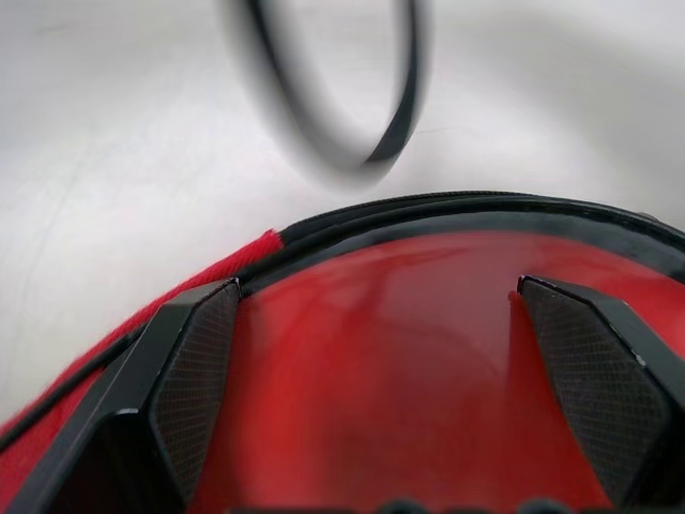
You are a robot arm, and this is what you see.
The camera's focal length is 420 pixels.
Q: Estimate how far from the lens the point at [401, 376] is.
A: 9.4 cm.
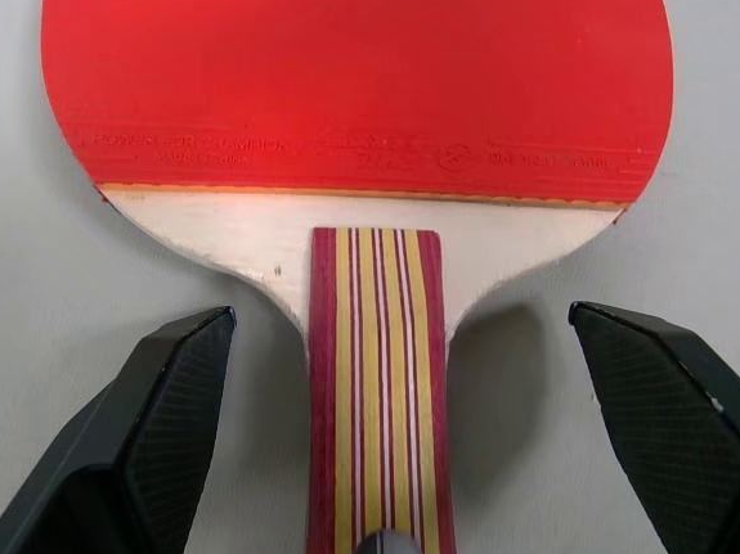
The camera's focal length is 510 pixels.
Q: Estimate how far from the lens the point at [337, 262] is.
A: 9.2 cm.
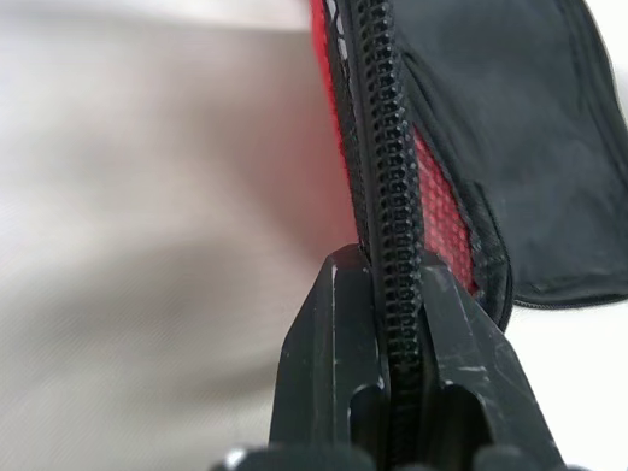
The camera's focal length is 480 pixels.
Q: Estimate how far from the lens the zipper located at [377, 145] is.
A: 6.4 cm.
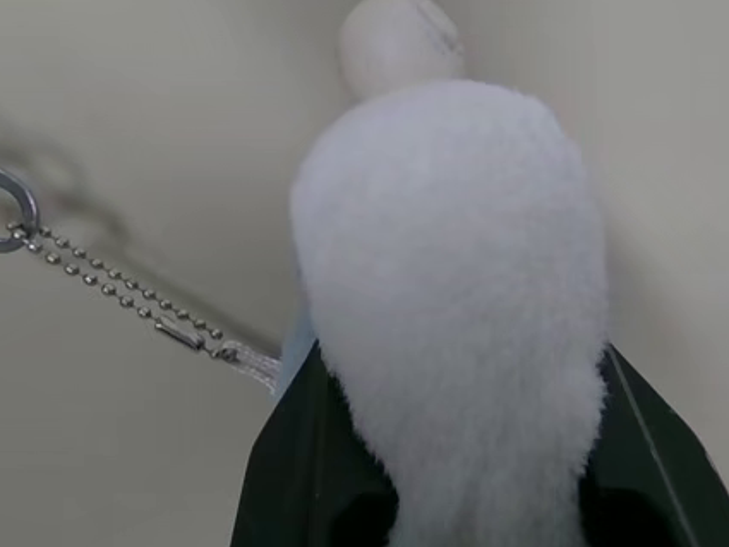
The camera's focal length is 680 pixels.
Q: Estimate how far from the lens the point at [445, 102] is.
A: 6.8 cm.
